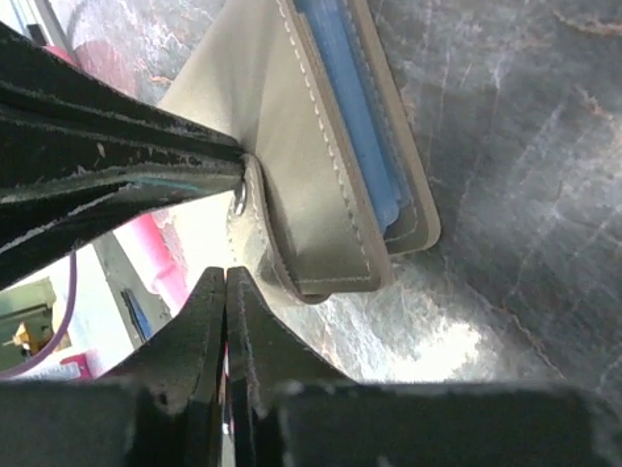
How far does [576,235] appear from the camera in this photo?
0.313ft

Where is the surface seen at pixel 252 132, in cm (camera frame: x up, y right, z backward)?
(2.6, -1.5, -14.3)

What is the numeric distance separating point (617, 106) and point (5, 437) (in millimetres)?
86

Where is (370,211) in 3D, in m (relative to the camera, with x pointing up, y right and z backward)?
(0.004, 0.012, -0.117)

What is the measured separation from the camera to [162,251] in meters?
0.293

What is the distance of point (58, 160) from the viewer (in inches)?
3.99

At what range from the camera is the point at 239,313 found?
0.353ft

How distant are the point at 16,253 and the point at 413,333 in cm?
9.8

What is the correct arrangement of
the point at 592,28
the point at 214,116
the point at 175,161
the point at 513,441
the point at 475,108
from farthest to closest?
the point at 214,116 > the point at 175,161 > the point at 475,108 > the point at 592,28 > the point at 513,441

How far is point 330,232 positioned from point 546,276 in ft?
0.142

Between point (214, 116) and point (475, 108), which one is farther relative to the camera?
point (214, 116)

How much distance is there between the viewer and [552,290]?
0.102 meters

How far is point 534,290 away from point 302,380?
0.049 m

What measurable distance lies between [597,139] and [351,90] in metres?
0.049

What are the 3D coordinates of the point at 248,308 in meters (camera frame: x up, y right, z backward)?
(-0.014, -0.012, -0.110)

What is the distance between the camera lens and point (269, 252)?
14.5cm

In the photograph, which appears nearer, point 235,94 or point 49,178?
point 49,178

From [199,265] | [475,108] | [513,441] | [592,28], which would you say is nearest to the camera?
[513,441]

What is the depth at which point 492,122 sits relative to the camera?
103 millimetres

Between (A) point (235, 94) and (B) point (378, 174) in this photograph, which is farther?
(A) point (235, 94)

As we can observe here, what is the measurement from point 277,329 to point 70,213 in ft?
0.190

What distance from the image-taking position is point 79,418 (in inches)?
1.23

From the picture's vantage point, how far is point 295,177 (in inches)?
5.18
